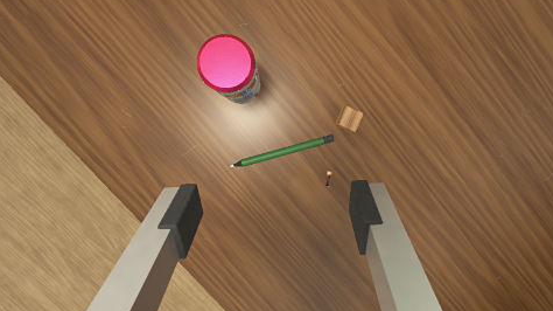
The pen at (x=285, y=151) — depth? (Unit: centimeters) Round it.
Approx. 39 centimeters.
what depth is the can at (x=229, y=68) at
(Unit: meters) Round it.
Approx. 0.25 meters.
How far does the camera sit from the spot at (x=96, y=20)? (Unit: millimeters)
Approx. 377 millimeters.
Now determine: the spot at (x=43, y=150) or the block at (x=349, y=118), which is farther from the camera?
The spot at (x=43, y=150).
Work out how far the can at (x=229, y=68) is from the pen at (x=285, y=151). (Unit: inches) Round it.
Approx. 6 inches.
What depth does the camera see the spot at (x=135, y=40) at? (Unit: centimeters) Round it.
Approx. 38 centimeters.
